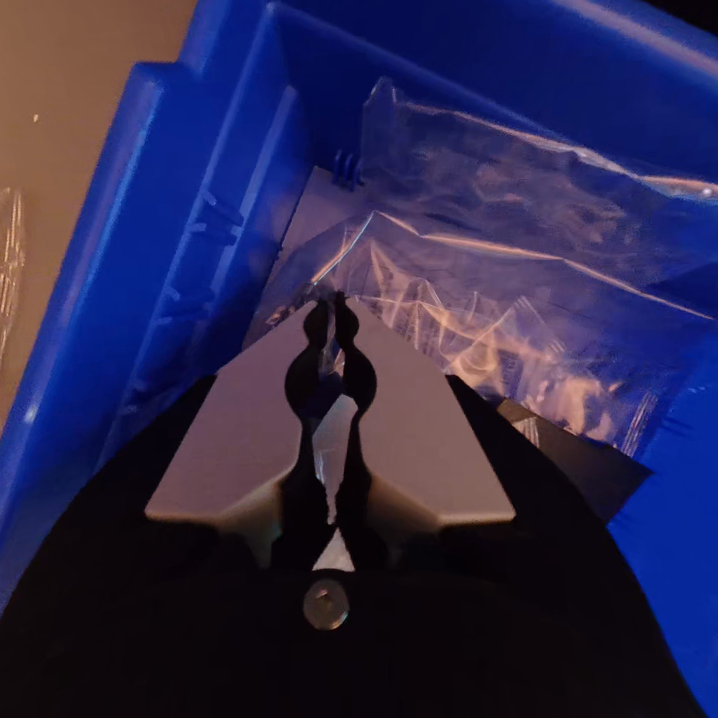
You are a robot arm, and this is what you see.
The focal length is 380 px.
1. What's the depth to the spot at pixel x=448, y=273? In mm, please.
Around 159mm
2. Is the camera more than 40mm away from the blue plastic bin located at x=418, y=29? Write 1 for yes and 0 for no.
1
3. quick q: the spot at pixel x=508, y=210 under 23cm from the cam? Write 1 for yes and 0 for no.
1
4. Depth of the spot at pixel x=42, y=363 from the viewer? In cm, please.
Around 5.9cm
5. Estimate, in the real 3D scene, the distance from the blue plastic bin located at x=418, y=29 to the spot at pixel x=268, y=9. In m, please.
Around 0.032m
